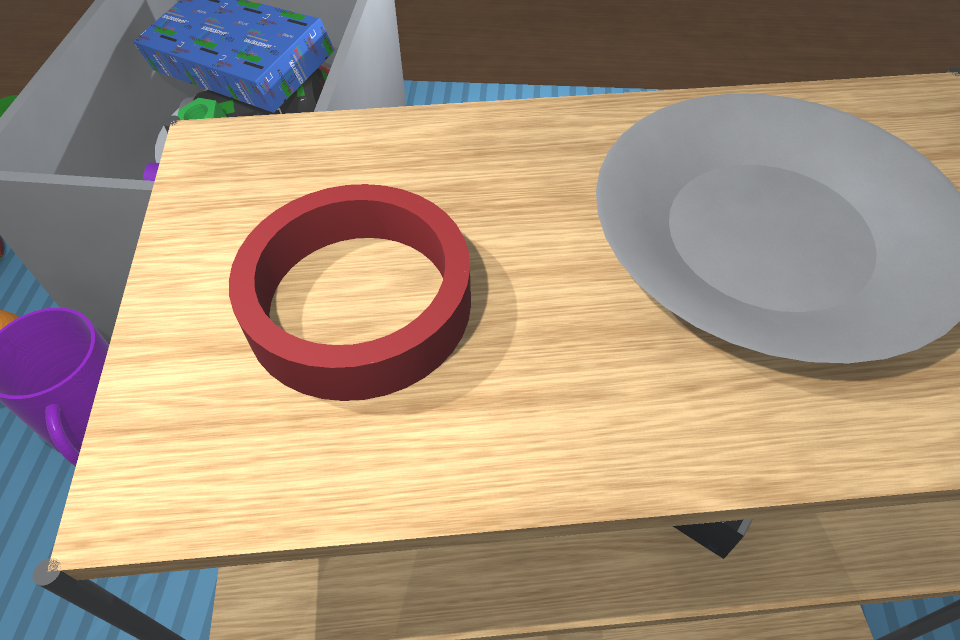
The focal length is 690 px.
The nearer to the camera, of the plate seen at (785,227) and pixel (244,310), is pixel (244,310).
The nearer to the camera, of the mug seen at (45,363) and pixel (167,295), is pixel (167,295).
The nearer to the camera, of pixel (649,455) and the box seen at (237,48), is pixel (649,455).
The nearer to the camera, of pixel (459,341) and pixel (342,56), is pixel (459,341).
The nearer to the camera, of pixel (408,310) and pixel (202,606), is pixel (408,310).
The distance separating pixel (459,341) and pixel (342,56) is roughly forty-one centimetres.
